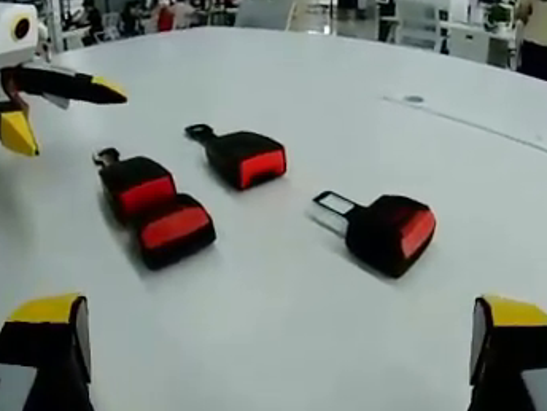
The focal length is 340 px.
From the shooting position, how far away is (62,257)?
0.22m

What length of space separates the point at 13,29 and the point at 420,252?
0.41 m

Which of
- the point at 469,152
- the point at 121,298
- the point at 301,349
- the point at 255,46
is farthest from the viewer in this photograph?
the point at 255,46

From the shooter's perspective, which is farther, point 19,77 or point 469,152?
point 469,152

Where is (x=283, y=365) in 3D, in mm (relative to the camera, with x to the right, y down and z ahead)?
(6, 85, 165)

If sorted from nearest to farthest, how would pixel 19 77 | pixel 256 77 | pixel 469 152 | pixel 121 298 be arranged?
1. pixel 121 298
2. pixel 19 77
3. pixel 469 152
4. pixel 256 77

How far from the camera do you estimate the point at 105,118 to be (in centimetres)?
49.8

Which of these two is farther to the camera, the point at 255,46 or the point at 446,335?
the point at 255,46

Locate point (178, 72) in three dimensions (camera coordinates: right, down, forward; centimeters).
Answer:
(-22.8, -31.4, 74.3)

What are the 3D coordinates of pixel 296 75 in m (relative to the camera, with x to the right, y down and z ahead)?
(0.052, -0.285, 0.706)

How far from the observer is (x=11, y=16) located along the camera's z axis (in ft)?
0.71

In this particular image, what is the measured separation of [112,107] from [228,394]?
55.5 cm

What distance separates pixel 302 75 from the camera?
0.71m

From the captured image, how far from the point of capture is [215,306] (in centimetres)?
19.8

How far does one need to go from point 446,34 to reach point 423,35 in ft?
1.04

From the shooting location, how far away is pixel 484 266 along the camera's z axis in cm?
21.4

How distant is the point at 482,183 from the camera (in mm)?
312

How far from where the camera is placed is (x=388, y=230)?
208 mm

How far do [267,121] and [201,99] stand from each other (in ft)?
0.56

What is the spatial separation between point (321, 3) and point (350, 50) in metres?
5.77

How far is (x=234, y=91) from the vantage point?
598 mm

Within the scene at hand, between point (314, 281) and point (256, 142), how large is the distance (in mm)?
153
